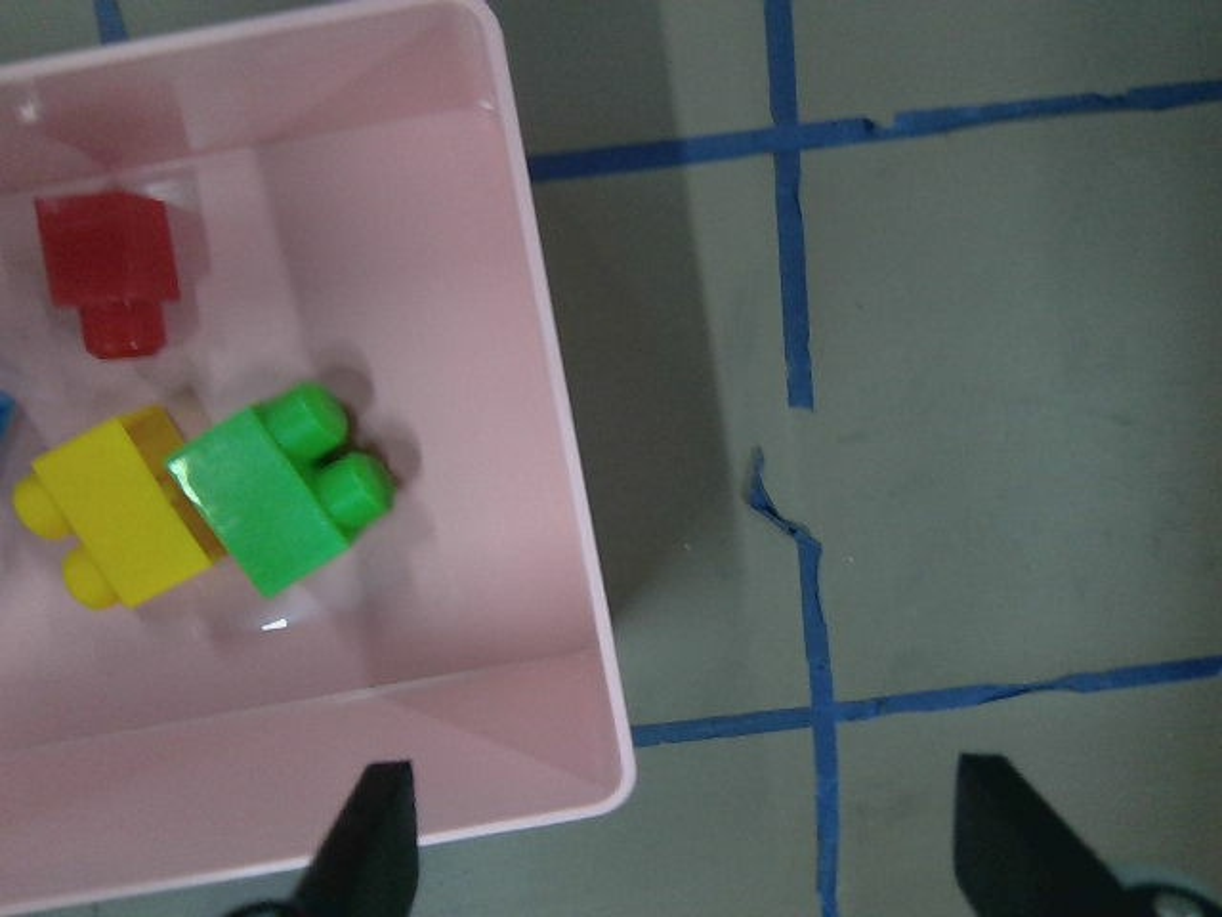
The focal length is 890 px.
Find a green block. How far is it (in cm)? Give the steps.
Pixel: (287, 505)
Opposite edges: (238, 415), (337, 555)
Span in the image = sqrt((337 - 238)**2 + (555 - 415)**2) = 171 px
Actual span ~ 6.1 cm
Distance from the camera = focal length * actual span / span in the image = 890 * 6.1 / 171 = 31.7 cm
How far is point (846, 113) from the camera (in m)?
0.334
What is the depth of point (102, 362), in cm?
34.1
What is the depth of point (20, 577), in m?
0.356
